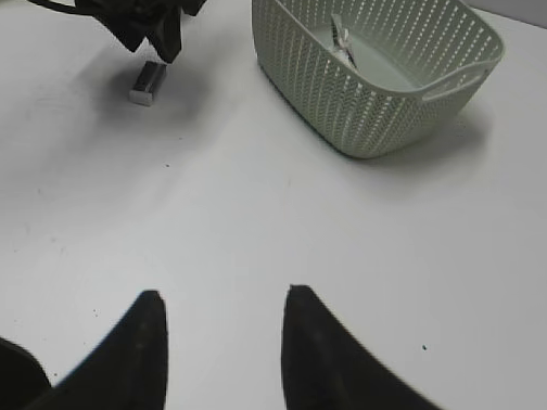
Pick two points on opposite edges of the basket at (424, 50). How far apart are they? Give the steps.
Physical size ≈ 19.3 cm
Edge pixels: (263, 68), (493, 68)
Size in the image = 493 − 263 = 230 px
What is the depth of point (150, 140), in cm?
46.1
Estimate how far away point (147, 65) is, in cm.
50.0
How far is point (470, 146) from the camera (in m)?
0.48
